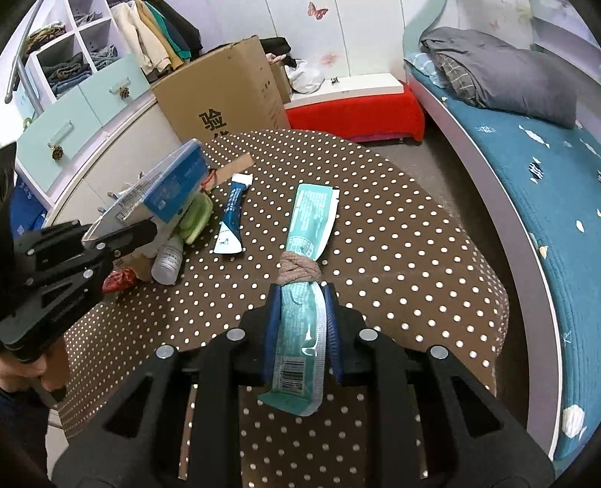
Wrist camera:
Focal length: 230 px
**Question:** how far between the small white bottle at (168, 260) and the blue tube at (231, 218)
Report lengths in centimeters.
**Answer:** approx 6.8 centimeters

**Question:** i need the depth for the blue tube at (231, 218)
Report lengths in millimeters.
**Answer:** Approximately 199 millimeters.

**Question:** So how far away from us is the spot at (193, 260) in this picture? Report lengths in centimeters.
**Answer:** Its depth is about 20.0 centimeters.

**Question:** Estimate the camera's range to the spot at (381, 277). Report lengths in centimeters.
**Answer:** Roughly 14.7 centimeters from the viewpoint.

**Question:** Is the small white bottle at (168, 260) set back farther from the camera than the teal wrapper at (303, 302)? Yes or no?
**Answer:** Yes

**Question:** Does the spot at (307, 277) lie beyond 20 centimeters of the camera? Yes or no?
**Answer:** No

